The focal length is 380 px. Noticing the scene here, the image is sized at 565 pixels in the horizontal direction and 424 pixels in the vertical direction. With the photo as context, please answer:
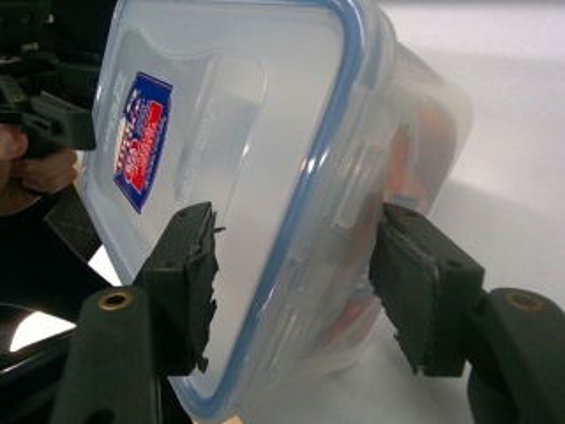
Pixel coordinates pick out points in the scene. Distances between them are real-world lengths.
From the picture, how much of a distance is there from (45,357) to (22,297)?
18.02 inches

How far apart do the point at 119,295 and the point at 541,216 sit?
0.14 meters

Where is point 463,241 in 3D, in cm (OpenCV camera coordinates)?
(7.0, 1.1, 15.3)

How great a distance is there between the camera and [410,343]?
0.267ft

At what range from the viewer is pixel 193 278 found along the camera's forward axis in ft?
0.24

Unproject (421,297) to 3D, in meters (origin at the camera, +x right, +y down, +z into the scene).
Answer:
(0.027, 0.017, 0.076)

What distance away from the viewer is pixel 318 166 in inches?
3.25

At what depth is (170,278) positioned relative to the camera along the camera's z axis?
0.07 meters

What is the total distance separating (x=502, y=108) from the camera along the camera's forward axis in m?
0.17

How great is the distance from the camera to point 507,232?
0.14 meters

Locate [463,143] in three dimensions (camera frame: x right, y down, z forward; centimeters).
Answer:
(7.7, -2.9, 16.7)

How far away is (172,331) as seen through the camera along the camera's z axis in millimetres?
71

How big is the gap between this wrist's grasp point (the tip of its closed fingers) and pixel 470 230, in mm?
81

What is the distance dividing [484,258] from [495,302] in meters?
0.09

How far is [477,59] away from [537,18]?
27mm

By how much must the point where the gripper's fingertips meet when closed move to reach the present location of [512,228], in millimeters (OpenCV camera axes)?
(82, -2, 32)

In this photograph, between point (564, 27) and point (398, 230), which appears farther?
point (564, 27)

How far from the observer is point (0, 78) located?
0.764 feet

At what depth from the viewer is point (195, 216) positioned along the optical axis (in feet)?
0.30

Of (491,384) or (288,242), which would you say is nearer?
(491,384)

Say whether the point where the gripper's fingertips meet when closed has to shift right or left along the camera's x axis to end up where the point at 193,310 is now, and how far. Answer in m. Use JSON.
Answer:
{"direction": "left", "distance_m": 0.020}

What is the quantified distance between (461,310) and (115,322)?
0.201 ft

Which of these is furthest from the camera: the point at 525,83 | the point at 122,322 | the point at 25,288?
the point at 25,288

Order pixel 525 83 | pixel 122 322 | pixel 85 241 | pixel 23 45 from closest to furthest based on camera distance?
pixel 122 322, pixel 525 83, pixel 23 45, pixel 85 241

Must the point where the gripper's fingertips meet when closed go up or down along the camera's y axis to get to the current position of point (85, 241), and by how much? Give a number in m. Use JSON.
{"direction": "down", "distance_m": 0.079}

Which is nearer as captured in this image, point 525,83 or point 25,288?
point 525,83

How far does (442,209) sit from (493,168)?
0.03 m
